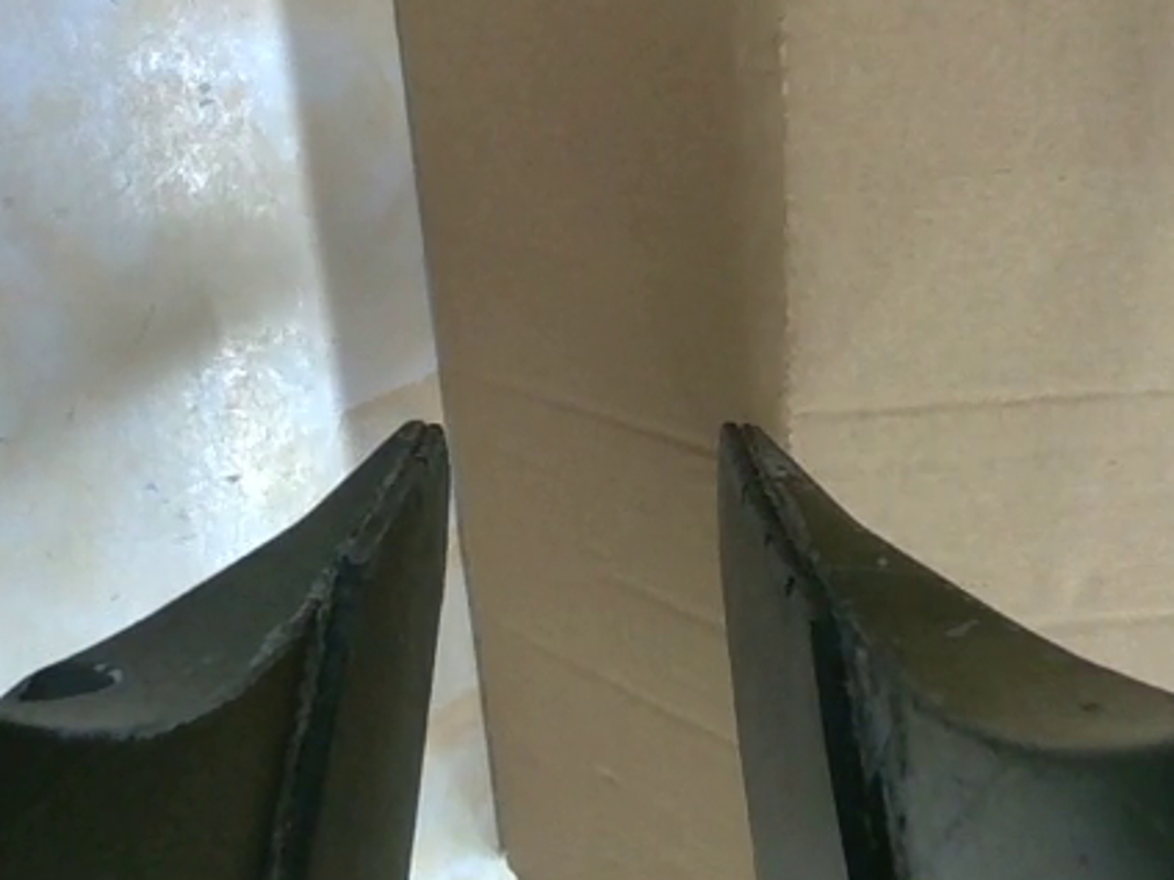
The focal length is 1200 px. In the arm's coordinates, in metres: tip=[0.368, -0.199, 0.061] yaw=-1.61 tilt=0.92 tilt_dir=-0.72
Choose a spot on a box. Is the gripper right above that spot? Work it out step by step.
Box: at (876, 12)
Spot straight below the gripper: (388, 379)
Error right in the picture ≈ 0.023 m
Error up in the picture ≈ 0.054 m
Picture right, in the arm's axes = (cos(yaw), sin(yaw)) = (cos(-1.61), sin(-1.61)) = (-0.039, -0.999)
Picture up, in the arm's axes = (-sin(yaw), cos(yaw)) = (0.999, -0.039)
Move = error right × picture right + error up × picture up = 0.023 × (-0.039, -0.999) + 0.054 × (0.999, -0.039) = (0.053, -0.025) m
New position = tip + move = (0.368, -0.199) + (0.053, -0.025) = (0.421, -0.224) m
Distance to move = √(0.053² + (-0.025)²) = 0.059 m
Lined up (within 0.02 m)? 0.059 ≥ 0.02, so no
